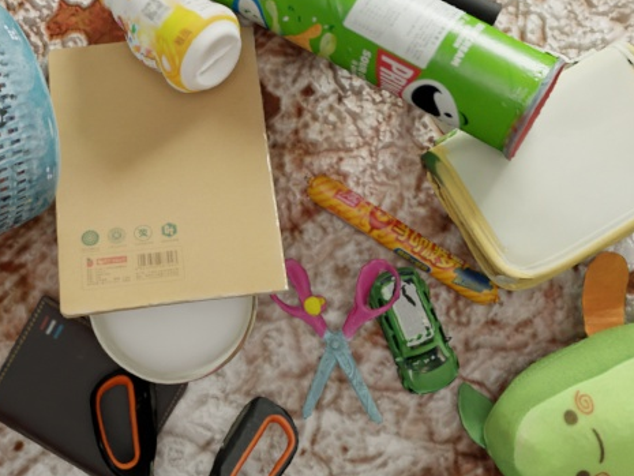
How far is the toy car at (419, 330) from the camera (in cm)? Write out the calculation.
Edge pixels: (384, 273), (431, 393)
True span ≈ 8.9 cm
Span in the image = sqrt((431 - 384)^2 + (393 - 273)^2) = 129 px
Focal length ≈ 1250 px
Depth = focal length * true span / span in the image = 1250 * 8.9 / 129 = 86.2 cm
